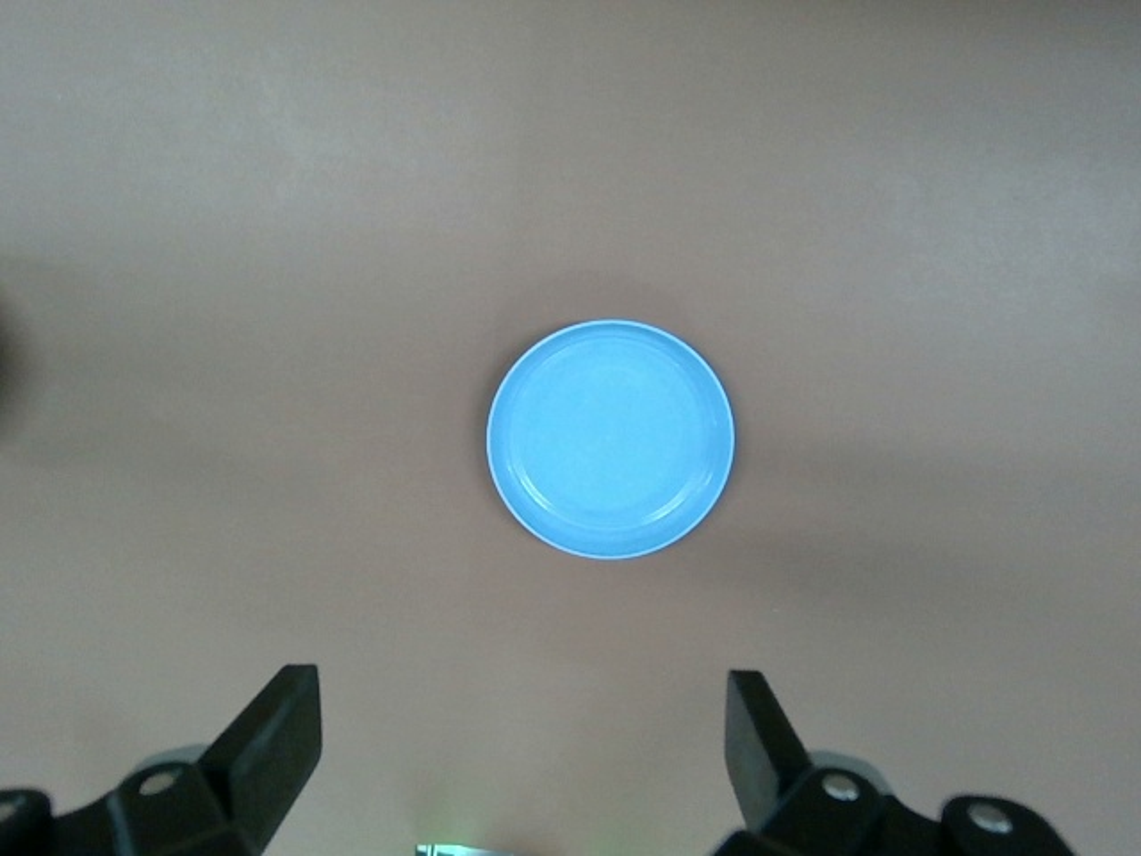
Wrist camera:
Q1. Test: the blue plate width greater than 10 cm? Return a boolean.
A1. true

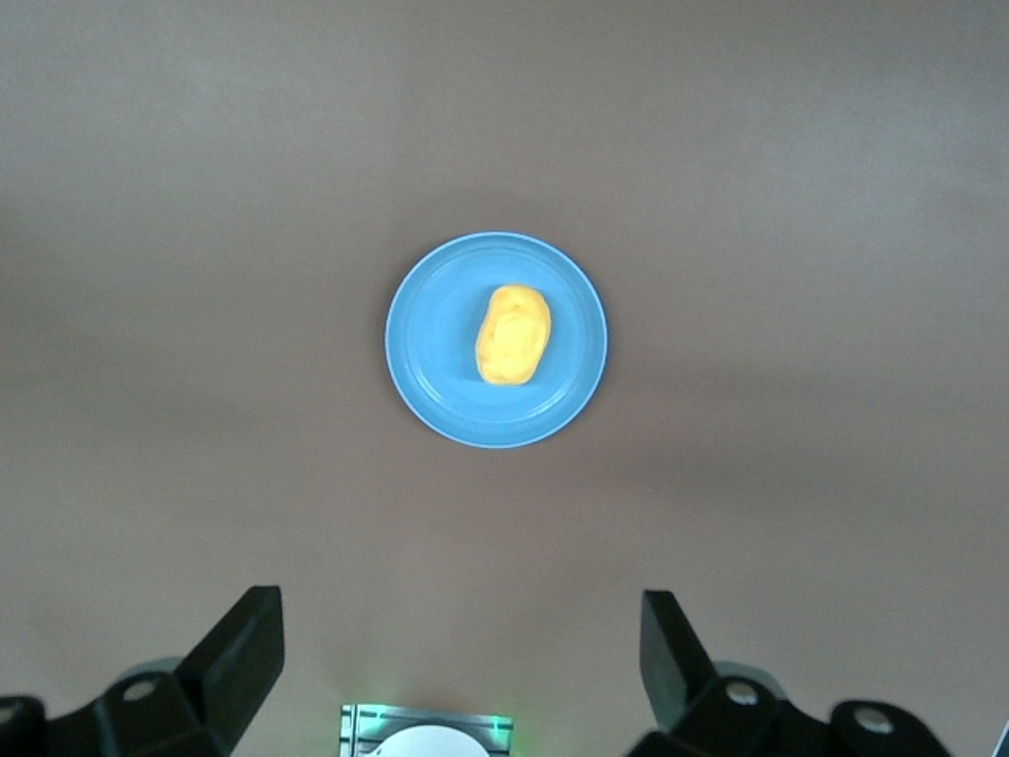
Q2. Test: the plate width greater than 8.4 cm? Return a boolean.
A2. true

